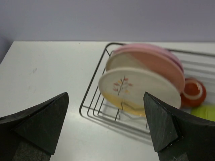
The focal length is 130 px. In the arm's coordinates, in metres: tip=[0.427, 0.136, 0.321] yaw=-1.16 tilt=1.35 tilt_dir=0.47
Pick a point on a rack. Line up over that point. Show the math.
Rack: pixel (90, 98)
Where the gripper would land: (132, 128)
Gap right in the picture ≈ -0.146 m
Gap up in the picture ≈ 0.105 m
Picture right, in the arm's axes = (cos(yaw), sin(yaw)) = (cos(-1.16), sin(-1.16)) = (0.399, -0.917)
Picture up, in the arm's axes = (-sin(yaw), cos(yaw)) = (0.917, 0.399)
Move = gap right × picture right + gap up × picture up = -0.146 × (0.399, -0.917) + 0.105 × (0.917, 0.399) = (0.038, 0.176) m
Goal = tip + move = (0.427, 0.136) + (0.038, 0.176) = (0.465, 0.312) m
Length of the move = √(0.038² + 0.176²) = 0.180 m
Lined up already (within 0.02 m)? 0.180 ≥ 0.02, so no
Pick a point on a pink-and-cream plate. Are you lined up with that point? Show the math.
Pink-and-cream plate: pixel (151, 62)
Where the gripper would land: (132, 128)
Gap right in the picture ≈ 0.066 m
Gap up in the picture ≈ 0.104 m
Picture right, in the arm's axes = (cos(yaw), sin(yaw)) = (cos(-1.16), sin(-1.16)) = (0.399, -0.917)
Picture up, in the arm's axes = (-sin(yaw), cos(yaw)) = (0.917, 0.399)
Move = gap right × picture right + gap up × picture up = 0.066 × (0.399, -0.917) + 0.104 × (0.917, 0.399) = (0.122, -0.019) m
Goal = tip + move = (0.427, 0.136) + (0.122, -0.019) = (0.549, 0.117) m
Length of the move = √(0.122² + (-0.019)²) = 0.123 m
Lined up (within 0.02 m)? 0.123 ≥ 0.02, so no
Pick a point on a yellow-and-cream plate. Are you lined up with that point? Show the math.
Yellow-and-cream plate: pixel (138, 89)
Where the gripper would land: (132, 128)
Gap right in the picture ≈ 0.032 m
Gap up in the picture ≈ 0.071 m
Picture right, in the arm's axes = (cos(yaw), sin(yaw)) = (cos(-1.16), sin(-1.16)) = (0.399, -0.917)
Picture up, in the arm's axes = (-sin(yaw), cos(yaw)) = (0.917, 0.399)
Move = gap right × picture right + gap up × picture up = 0.032 × (0.399, -0.917) + 0.071 × (0.917, 0.399) = (0.078, -0.001) m
Goal = tip + move = (0.427, 0.136) + (0.078, -0.001) = (0.505, 0.135) m
Length of the move = √(0.078² + (-0.001)²) = 0.078 m
Lined up (within 0.02 m)? 0.078 ≥ 0.02, so no
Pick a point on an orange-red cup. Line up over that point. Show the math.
Orange-red cup: pixel (192, 92)
Where the gripper would land: (132, 128)
Gap right in the picture ≈ 0.173 m
Gap up in the picture ≈ 0.079 m
Picture right, in the arm's axes = (cos(yaw), sin(yaw)) = (cos(-1.16), sin(-1.16)) = (0.399, -0.917)
Picture up, in the arm's axes = (-sin(yaw), cos(yaw)) = (0.917, 0.399)
Move = gap right × picture right + gap up × picture up = 0.173 × (0.399, -0.917) + 0.079 × (0.917, 0.399) = (0.141, -0.127) m
Goal = tip + move = (0.427, 0.136) + (0.141, -0.127) = (0.568, 0.009) m
Length of the move = √(0.141² + (-0.127)²) = 0.190 m
Lined up already (within 0.02 m)? 0.190 ≥ 0.02, so no
